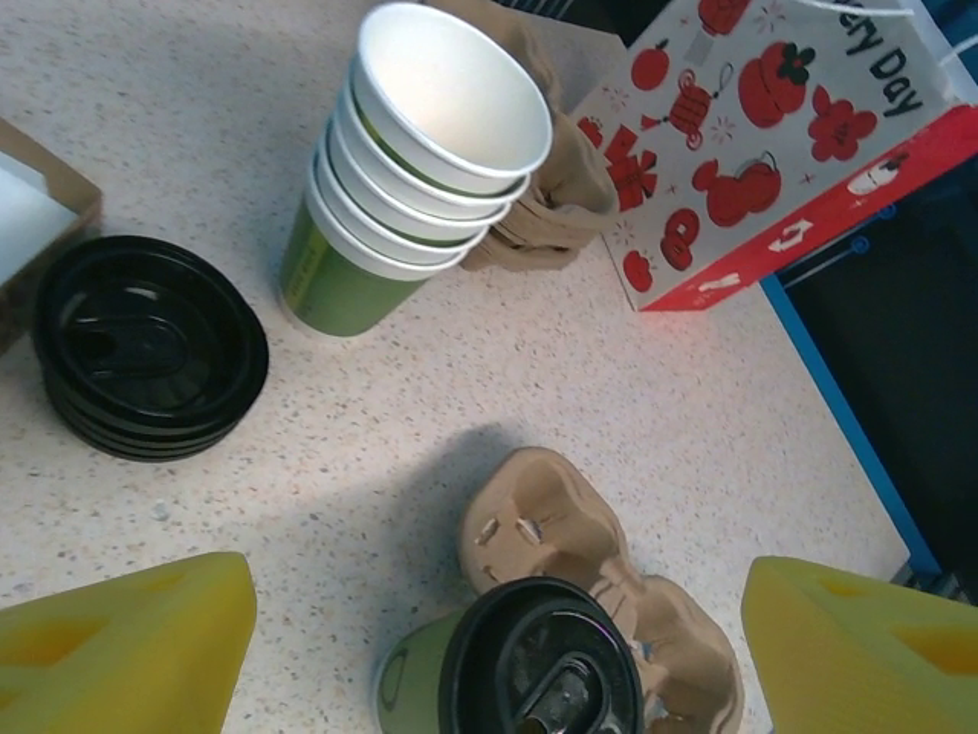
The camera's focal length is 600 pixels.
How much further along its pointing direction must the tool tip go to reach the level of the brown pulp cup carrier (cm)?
About 22.4cm, forward only.

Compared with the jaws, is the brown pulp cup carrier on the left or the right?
Looks like right.

